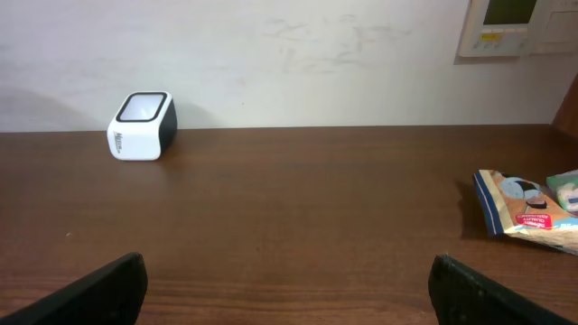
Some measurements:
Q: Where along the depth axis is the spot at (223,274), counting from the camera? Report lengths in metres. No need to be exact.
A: 0.30m.
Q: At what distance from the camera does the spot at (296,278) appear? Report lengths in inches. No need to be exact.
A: 12in.
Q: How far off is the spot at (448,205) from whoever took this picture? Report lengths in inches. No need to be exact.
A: 15in.
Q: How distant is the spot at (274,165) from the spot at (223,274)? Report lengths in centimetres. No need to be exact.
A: 23cm.
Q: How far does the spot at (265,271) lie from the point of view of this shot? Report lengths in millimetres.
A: 304mm.
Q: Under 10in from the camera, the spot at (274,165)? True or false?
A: False.
